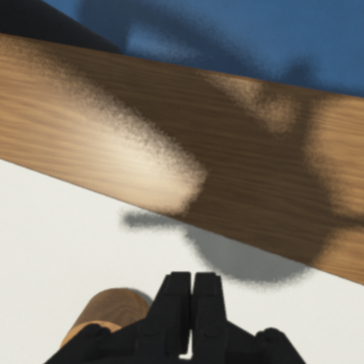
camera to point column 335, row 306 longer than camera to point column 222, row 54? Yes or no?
No.
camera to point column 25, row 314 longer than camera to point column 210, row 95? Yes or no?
Yes.
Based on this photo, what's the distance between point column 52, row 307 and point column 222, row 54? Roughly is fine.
758mm.
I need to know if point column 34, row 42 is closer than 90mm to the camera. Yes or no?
No.
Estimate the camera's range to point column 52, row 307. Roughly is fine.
243mm.
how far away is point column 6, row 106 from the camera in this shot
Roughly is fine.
224mm.
